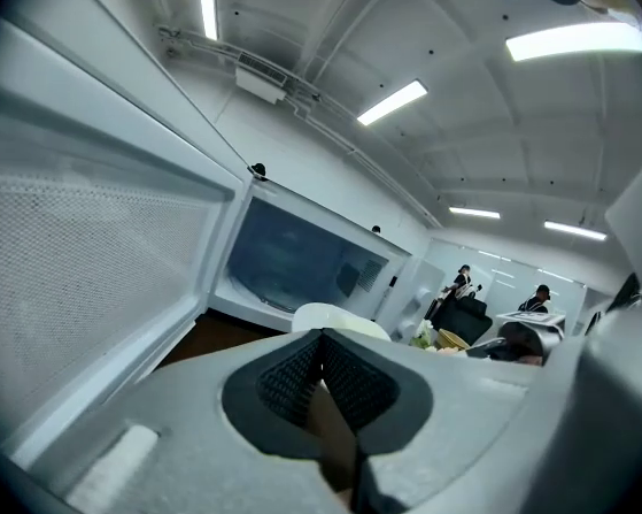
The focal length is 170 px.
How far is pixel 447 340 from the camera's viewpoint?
0.627 meters

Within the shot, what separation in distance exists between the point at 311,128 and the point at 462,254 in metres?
4.935

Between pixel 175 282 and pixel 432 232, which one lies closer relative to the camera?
pixel 175 282

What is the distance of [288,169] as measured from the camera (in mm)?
3160

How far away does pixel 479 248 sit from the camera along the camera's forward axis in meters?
3.605

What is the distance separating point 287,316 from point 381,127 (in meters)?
4.120

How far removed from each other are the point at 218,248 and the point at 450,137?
4.121 m

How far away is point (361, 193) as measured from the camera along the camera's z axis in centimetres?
375.4

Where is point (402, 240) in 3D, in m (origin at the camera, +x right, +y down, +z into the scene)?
(2.274, -0.431, 4.547)

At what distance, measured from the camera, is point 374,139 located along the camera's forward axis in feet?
10.250

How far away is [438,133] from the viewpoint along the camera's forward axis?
2.510 metres

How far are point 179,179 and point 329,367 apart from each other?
17.4 cm

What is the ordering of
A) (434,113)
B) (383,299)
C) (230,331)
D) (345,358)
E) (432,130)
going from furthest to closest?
(432,130) → (434,113) → (383,299) → (230,331) → (345,358)

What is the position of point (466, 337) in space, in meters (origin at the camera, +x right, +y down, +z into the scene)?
(1.522, 0.877, 1.426)

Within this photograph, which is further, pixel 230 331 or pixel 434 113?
pixel 434 113

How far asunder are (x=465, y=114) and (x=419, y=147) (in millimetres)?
1330

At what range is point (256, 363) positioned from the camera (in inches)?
2.78

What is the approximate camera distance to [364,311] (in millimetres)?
354

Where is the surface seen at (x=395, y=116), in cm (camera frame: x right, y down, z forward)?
(143.5, -268.7, 258.1)

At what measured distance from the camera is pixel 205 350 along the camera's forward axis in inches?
8.37

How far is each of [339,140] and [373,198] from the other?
1.547 meters

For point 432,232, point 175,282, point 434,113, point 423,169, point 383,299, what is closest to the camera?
point 175,282

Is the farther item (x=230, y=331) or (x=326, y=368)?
(x=230, y=331)
